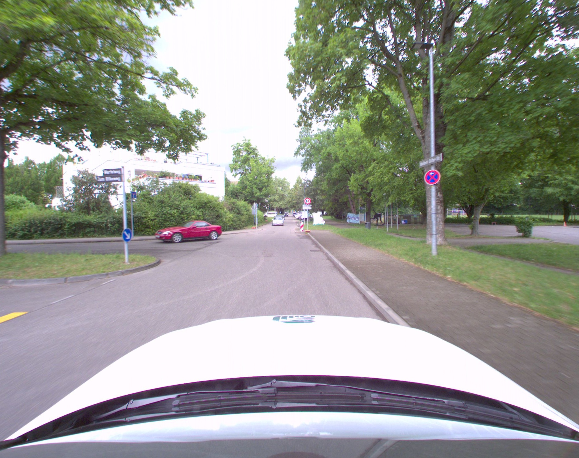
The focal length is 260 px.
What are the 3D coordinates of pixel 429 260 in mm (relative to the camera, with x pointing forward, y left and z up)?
(6845, -3645, -798)

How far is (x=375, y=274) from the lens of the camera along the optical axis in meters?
6.21

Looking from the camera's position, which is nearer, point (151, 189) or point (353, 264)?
point (353, 264)

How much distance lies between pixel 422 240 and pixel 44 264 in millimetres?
12943

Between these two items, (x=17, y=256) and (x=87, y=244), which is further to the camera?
(x=87, y=244)

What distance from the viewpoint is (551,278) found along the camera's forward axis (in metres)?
4.88

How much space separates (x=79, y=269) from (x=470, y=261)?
10.00 metres

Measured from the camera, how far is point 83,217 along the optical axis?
1731 centimetres

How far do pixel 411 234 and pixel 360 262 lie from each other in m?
17.7

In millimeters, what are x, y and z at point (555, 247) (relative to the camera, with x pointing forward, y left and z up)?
(13574, -13810, -927)

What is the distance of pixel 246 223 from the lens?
1214 inches

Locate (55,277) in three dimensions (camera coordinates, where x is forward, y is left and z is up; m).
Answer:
(6.34, 5.61, -1.14)

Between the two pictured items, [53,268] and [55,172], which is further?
[55,172]

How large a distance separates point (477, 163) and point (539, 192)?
3572cm

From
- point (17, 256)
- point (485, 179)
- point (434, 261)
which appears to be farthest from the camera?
point (485, 179)

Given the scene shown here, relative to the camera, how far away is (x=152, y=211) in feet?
63.1

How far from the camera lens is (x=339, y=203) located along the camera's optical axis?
198ft

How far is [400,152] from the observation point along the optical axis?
12.7m

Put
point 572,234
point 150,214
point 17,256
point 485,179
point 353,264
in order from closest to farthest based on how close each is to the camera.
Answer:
1. point 353,264
2. point 17,256
3. point 485,179
4. point 150,214
5. point 572,234

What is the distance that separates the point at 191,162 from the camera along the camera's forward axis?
37.7m

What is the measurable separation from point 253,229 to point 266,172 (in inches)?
802

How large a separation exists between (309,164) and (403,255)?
30434mm

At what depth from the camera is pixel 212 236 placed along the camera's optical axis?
16.9 metres
